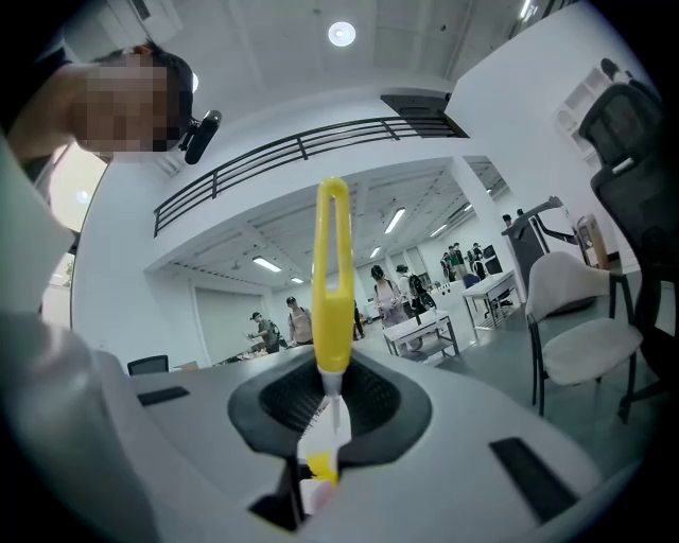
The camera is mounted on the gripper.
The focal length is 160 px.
What depth does the camera see the spot at <432, 197> at, in m? Round it. Answer: about 3.2 m
Do you think the spot at <406, 353> or the spot at <415, 270> is closer to the camera? Answer: the spot at <406, 353>
How much farther away does the spot at <280, 238> sit than the spot at <305, 147>, in m? Round it. Answer: about 1.1 m
In this picture, how far from the camera is the spot at <218, 361>, in m? Round it. Answer: about 2.8 m
